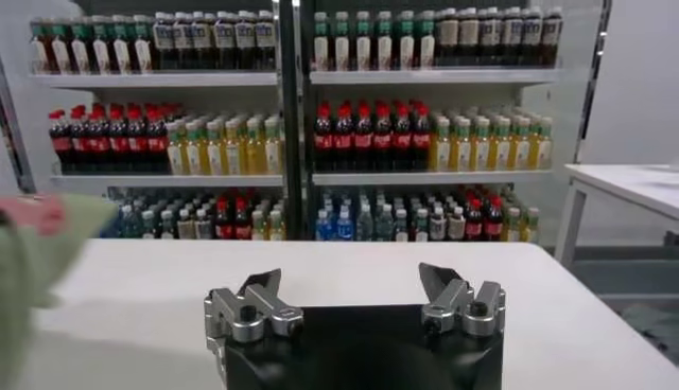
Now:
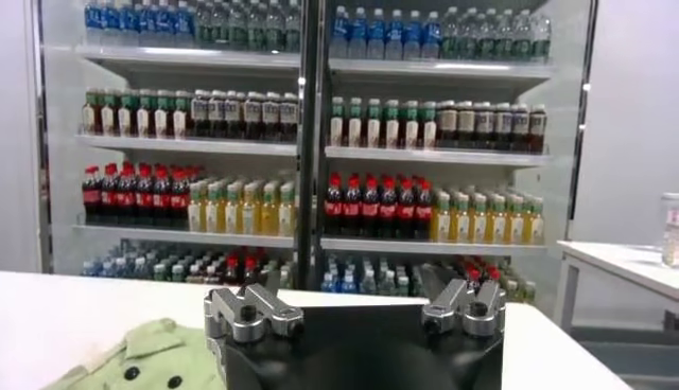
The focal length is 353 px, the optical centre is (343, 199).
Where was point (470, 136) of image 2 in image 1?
[474, 50]
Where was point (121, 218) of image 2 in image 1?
[99, 166]
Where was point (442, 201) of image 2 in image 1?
[442, 128]
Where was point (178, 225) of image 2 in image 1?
[160, 169]
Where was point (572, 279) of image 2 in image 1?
[578, 205]
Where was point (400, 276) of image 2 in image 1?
[398, 208]
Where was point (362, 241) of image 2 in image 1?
[356, 174]
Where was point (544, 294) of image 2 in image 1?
[548, 218]
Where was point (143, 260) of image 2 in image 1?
[130, 207]
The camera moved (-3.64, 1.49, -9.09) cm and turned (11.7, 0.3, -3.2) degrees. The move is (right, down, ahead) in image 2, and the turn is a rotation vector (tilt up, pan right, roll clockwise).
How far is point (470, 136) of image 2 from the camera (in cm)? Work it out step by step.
Same point in image 1: (474, 50)
Lens distortion: small
Corrected for the turn = (474, 50) rotated by (-11.7, -0.3, 3.2) degrees = (470, 136)
Disparity in x = 470 - 470 = 0 px, too small to triangulate
Depth by eye ~ 139.8 cm
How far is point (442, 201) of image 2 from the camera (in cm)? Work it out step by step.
Same point in image 1: (442, 128)
Lens distortion: small
Corrected for the turn = (442, 128) rotated by (-11.7, -0.3, 3.2) degrees = (440, 206)
Disparity in y = 206 - 201 = 5 px, too small to triangulate
Depth by eye ~ 137.7 cm
